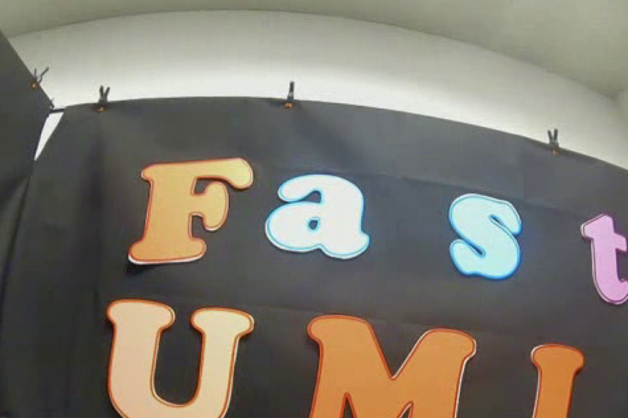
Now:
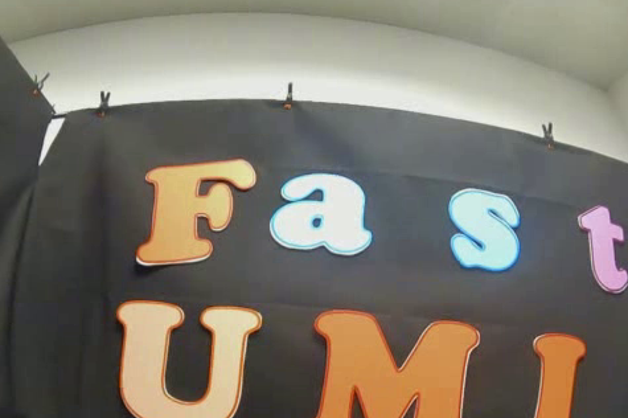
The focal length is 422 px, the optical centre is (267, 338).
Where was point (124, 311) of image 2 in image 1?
[115, 310]
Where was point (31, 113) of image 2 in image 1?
[28, 107]
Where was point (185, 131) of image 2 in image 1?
[183, 128]
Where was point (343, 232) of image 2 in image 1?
[340, 234]
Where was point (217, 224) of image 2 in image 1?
[212, 223]
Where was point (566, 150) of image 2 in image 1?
[571, 157]
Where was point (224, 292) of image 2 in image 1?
[216, 294]
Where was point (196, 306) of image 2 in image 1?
[187, 306]
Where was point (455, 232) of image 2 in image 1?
[455, 237]
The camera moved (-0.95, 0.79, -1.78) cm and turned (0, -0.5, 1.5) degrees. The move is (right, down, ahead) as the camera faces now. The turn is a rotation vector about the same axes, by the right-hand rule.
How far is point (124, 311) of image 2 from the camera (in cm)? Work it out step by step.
Match in image 1: (115, 310)
Lens distortion: too large to triangulate
Depth ≈ 86.0 cm
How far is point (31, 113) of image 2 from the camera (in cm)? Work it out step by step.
Match in image 1: (28, 107)
Lens distortion: too large to triangulate
Depth ≈ 85.6 cm
